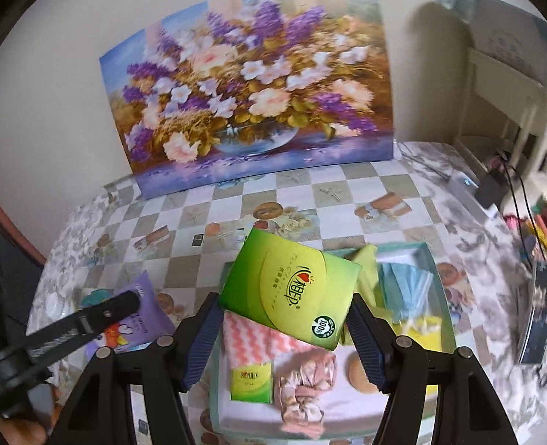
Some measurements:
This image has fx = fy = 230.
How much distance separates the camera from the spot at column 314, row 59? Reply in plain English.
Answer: It's roughly 33.3cm from the lens.
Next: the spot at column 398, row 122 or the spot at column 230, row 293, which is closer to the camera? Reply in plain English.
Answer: The spot at column 230, row 293 is in front.
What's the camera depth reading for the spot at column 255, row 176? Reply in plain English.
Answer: Roughly 47.5cm.
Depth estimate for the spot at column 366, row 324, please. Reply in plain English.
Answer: Looks like 8.0cm.
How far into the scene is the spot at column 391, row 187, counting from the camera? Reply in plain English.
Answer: About 38.1cm from the camera.
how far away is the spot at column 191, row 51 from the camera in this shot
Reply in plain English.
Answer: About 32.6cm.
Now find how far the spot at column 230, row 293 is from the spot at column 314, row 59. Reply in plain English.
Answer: Roughly 41.5cm.
